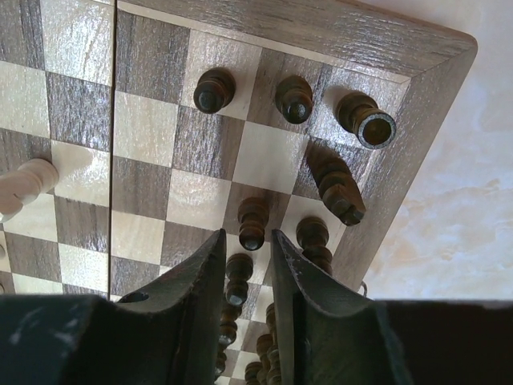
1. Looking at the picture, what's the actual width of the dark brown pawn near 253,208? In centimeters, please. Just the number.
1.3
2. Please report the distance between the lens and the dark brown pawn near 253,208. In centimeters, please. Just the number.
15.3
3. Checking: how far is the checkered wooden board near 179,168 from my camera right now? In centimeters, please. Just the number.
15.1
